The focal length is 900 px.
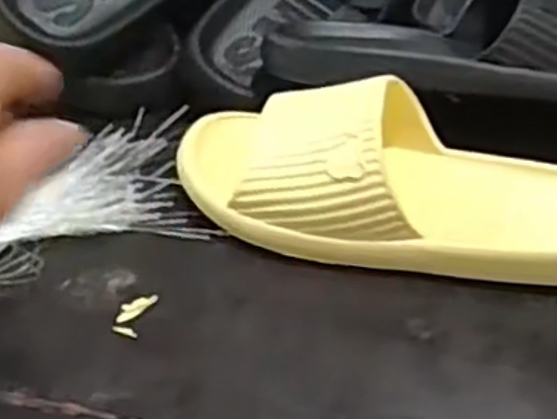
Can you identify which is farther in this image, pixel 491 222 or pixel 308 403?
pixel 491 222

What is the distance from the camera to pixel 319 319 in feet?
1.459

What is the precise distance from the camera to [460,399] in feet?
1.340

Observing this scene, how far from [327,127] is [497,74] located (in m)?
0.113

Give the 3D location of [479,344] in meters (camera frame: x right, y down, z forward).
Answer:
(0.098, 0.066, 0.434)

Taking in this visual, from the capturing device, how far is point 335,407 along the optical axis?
406 millimetres

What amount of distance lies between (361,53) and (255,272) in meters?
0.150

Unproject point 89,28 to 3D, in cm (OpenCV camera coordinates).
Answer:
(-11.5, -11.1, 57.5)

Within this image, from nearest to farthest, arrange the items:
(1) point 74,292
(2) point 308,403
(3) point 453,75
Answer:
(2) point 308,403
(1) point 74,292
(3) point 453,75

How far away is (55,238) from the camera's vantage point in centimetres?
48.2

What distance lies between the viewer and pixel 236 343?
0.434 metres

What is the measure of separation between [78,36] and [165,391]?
0.828 ft

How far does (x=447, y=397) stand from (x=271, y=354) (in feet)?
0.276

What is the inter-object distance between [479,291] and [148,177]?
0.656ft

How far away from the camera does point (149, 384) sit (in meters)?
0.418

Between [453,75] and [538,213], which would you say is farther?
[453,75]

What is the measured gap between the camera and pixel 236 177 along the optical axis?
488mm

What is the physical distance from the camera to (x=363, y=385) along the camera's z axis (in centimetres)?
41.5

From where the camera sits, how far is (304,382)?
0.416 meters

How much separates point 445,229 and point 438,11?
250mm

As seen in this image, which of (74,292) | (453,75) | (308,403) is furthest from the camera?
(453,75)

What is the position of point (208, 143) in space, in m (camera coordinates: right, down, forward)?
(-0.038, -0.037, 0.514)
